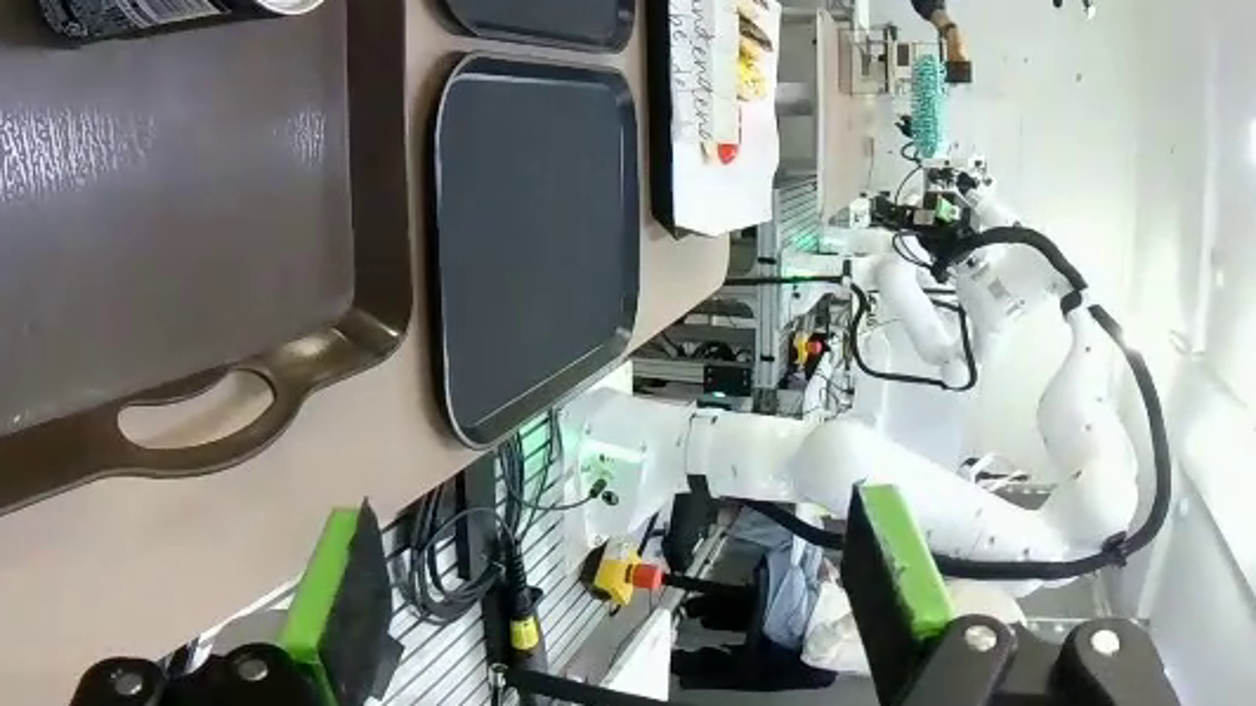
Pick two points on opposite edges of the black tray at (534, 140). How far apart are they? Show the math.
Actual span ≈ 26.8 cm
Edges: (535, 64), (535, 414)
Span in pixels = 414 - 64 = 350 px
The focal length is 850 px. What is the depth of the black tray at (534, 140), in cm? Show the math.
Depth = focal length × actual span / span in pixels = 850 × 26.8 / 350 = 65.1 cm
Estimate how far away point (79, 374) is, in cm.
29.2
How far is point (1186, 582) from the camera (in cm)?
321.1
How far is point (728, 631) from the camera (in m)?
3.44
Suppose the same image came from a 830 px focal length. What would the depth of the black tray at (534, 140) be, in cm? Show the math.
Depth = focal length × actual span / span in pixels = 830 × 26.8 / 350 = 63.6 cm
